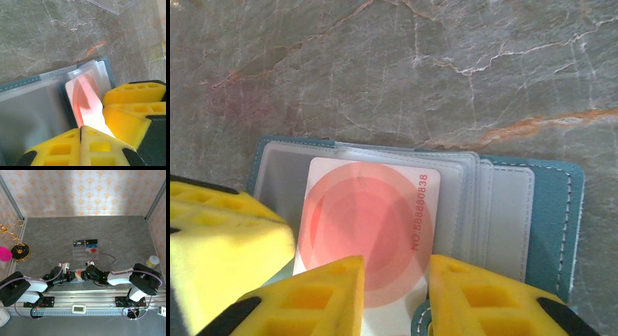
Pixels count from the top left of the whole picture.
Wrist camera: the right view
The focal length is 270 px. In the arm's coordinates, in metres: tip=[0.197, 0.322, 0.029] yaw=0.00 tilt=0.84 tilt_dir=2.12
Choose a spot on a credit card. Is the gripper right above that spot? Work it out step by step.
Credit card: at (369, 217)
Spot straight below the gripper: (407, 266)
Error right in the picture ≈ -0.014 m
Error up in the picture ≈ 0.017 m
Picture right, in the arm's axes = (cos(yaw), sin(yaw)) = (cos(0.00), sin(0.00)) = (1.000, 0.000)
Picture up, in the arm's axes = (-sin(yaw), cos(yaw)) = (0.000, 1.000)
Move = error right · picture right + error up · picture up = -0.014 · (1.000, 0.000) + 0.017 · (0.000, 1.000) = (-0.014, 0.017) m
Target = tip + move = (0.197, 0.322) + (-0.014, 0.017) = (0.183, 0.339) m
Distance to move = √((-0.014)² + 0.017²) = 0.022 m
Lined up (within 0.02 m)? 0.022 ≥ 0.02, so no
